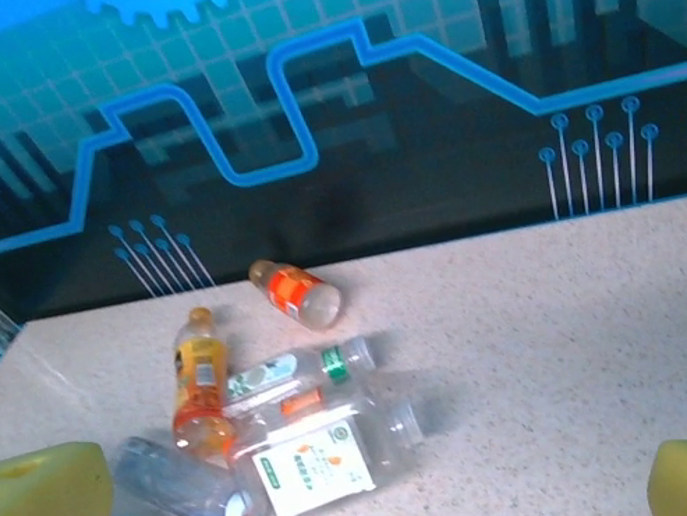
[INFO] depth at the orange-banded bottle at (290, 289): 26 inches
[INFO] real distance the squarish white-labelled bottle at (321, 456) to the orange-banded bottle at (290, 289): 9 inches
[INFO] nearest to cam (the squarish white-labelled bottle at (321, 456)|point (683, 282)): the squarish white-labelled bottle at (321, 456)
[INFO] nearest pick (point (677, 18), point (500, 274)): point (677, 18)
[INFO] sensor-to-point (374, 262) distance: 29 inches
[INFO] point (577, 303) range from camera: 22 inches
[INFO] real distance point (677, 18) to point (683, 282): 10 inches
